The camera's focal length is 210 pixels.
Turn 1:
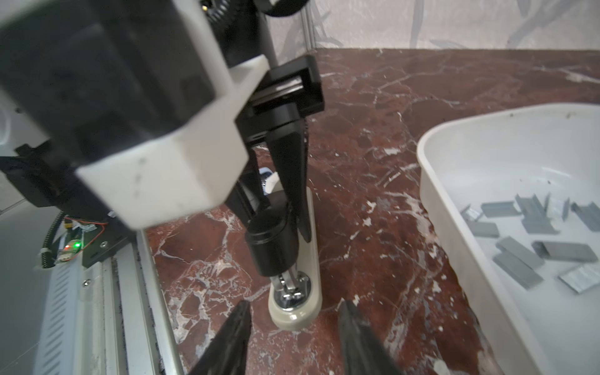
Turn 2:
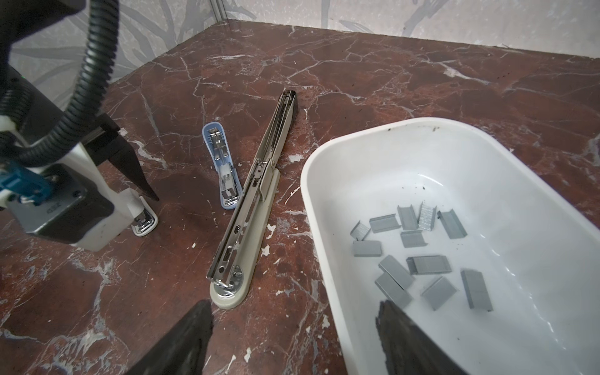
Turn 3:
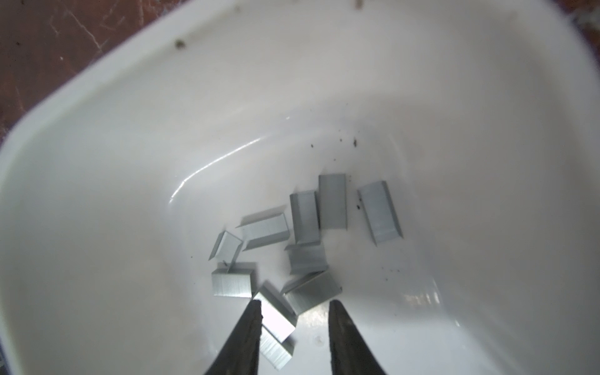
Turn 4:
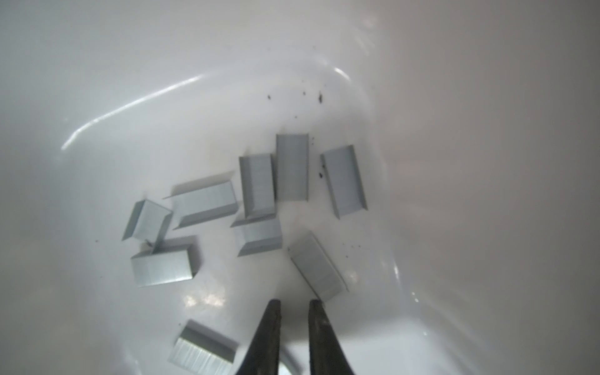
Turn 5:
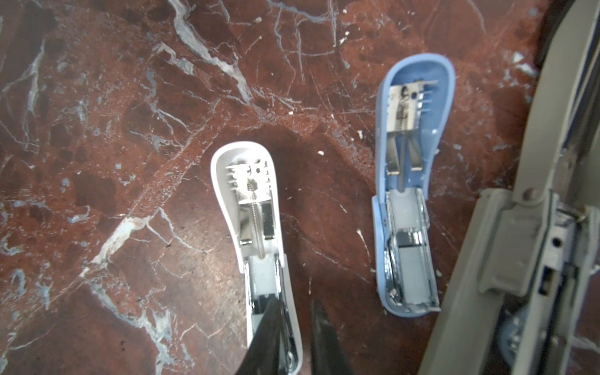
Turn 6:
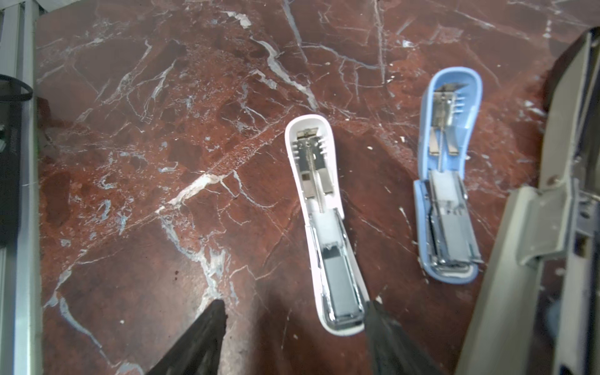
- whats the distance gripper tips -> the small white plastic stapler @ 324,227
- 1.8 inches
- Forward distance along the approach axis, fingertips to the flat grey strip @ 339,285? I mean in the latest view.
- 0.6 inches
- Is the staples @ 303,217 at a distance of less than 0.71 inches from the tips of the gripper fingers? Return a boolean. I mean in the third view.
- False
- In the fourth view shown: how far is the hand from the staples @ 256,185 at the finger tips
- 2.1 inches
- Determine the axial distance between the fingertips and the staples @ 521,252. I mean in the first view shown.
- 2.8 inches
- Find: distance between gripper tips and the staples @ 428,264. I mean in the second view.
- 5.8 inches
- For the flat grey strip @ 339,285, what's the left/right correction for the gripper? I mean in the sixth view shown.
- Right by 1.0 inches
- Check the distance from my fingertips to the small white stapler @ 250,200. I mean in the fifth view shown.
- 1.9 inches
